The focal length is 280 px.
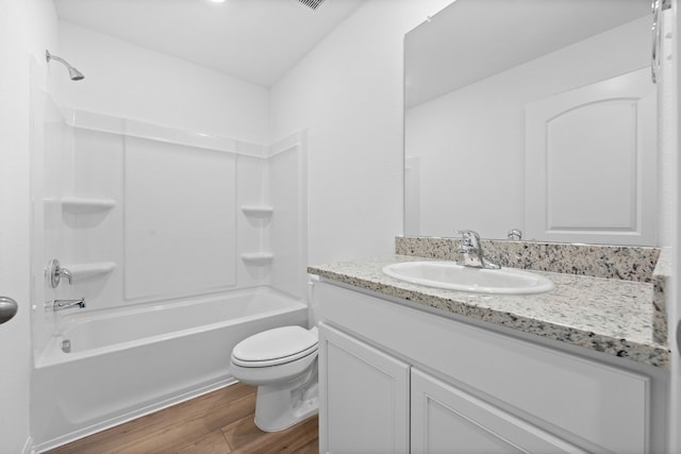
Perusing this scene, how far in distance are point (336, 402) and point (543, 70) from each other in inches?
57.5

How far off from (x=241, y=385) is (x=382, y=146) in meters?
1.82

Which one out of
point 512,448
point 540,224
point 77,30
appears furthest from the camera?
point 77,30

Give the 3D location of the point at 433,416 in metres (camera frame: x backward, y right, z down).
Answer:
(-0.73, 0.24, 0.49)

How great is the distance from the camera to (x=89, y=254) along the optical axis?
1.97 meters

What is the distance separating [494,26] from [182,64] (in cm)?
234

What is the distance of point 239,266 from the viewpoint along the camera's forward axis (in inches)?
103

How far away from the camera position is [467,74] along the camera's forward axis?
1266 mm

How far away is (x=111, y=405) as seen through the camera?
149 cm

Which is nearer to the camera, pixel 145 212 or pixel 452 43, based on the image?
pixel 452 43

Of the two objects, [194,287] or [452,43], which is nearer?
[452,43]

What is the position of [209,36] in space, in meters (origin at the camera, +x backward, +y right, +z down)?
(-2.04, -0.96, -1.40)

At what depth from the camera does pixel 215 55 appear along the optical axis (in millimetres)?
2273

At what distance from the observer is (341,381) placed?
1024 millimetres

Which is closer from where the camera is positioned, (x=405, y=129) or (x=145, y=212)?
(x=405, y=129)

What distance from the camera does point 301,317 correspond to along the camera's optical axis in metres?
2.15

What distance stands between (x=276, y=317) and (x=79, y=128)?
190 centimetres

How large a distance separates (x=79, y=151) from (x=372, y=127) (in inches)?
80.2

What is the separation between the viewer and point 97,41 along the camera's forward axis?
198 centimetres

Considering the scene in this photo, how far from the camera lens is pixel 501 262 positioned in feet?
3.64

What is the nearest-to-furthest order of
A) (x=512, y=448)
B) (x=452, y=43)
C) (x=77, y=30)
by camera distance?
(x=512, y=448) → (x=452, y=43) → (x=77, y=30)

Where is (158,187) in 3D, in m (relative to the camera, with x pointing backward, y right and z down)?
(-2.22, -1.46, -0.31)

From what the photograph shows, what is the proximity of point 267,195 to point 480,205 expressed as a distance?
2099 mm
